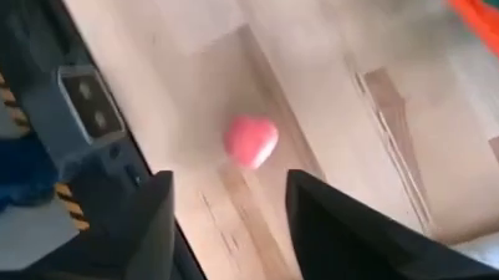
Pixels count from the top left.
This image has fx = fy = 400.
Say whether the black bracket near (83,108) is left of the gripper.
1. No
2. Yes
2
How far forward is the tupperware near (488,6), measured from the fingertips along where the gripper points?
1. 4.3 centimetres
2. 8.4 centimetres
2
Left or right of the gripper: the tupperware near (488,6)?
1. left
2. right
2
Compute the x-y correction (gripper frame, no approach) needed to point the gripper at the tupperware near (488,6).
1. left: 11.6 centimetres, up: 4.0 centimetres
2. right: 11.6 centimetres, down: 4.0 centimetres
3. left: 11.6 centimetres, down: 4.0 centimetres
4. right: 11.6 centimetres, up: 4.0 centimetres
4
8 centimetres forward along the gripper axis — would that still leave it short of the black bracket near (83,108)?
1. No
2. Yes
2
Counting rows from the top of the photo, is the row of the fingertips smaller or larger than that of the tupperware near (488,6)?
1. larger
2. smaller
1
